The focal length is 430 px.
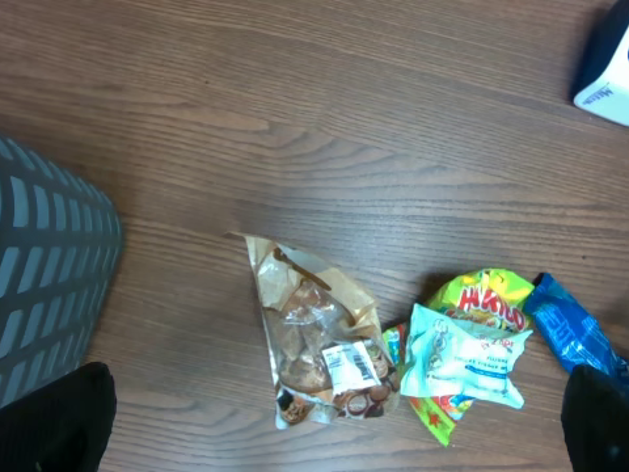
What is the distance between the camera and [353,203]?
43.4 cm

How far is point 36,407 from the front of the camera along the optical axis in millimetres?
75

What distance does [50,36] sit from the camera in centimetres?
42.5

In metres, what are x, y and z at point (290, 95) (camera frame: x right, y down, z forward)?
(-0.024, -0.143, 0.434)

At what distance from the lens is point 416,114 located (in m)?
0.439

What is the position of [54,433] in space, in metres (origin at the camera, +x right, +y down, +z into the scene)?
(-0.047, 0.036, 0.079)

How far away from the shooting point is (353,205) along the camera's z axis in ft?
1.423

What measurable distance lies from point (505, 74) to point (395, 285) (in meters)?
0.255

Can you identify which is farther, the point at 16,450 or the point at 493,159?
the point at 493,159

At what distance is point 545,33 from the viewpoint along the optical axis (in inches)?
17.64

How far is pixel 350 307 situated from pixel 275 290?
0.230 ft

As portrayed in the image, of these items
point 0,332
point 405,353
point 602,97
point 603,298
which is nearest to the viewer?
point 0,332

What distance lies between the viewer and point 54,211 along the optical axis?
0.805 ft

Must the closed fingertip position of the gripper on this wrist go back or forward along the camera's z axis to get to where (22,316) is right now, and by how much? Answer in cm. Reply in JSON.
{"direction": "forward", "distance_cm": 14.1}

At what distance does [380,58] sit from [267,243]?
0.734ft

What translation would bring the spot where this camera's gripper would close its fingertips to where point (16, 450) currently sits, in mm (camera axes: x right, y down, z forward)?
(-52, 1, -25)

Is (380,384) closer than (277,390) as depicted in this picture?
Yes

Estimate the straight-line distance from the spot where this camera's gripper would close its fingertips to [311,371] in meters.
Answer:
0.297

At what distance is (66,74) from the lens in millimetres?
425

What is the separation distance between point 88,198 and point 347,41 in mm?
292

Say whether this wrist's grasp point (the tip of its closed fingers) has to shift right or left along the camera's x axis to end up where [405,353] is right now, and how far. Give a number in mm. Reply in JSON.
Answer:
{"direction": "right", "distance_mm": 80}

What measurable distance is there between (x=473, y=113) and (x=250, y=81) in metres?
0.234

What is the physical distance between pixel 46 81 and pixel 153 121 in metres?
0.109

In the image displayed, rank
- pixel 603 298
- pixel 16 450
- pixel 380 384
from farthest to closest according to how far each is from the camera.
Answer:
1. pixel 603 298
2. pixel 380 384
3. pixel 16 450

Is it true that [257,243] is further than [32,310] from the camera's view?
Yes

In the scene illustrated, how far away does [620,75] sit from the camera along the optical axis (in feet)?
1.269

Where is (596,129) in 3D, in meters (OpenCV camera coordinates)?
(0.308, -0.117, 0.448)
